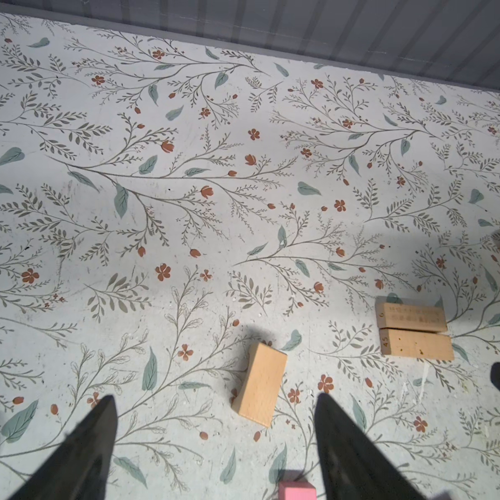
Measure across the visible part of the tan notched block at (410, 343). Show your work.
Actual span ~ 7.9 cm
Edges: (380, 341), (452, 348)
Span in pixels = sqrt((452 - 380)**2 + (348 - 341)**2) = 72 px
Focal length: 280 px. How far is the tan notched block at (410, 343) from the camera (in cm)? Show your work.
Distance from the camera = focal length * actual span / span in pixels = 280 * 7.9 / 72 = 30.7 cm
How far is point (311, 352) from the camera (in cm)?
29.4
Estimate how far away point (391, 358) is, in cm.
30.5
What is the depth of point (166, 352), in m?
0.272
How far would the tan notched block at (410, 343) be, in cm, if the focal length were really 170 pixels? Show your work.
Distance from the camera = focal length * actual span / span in pixels = 170 * 7.9 / 72 = 18.7 cm
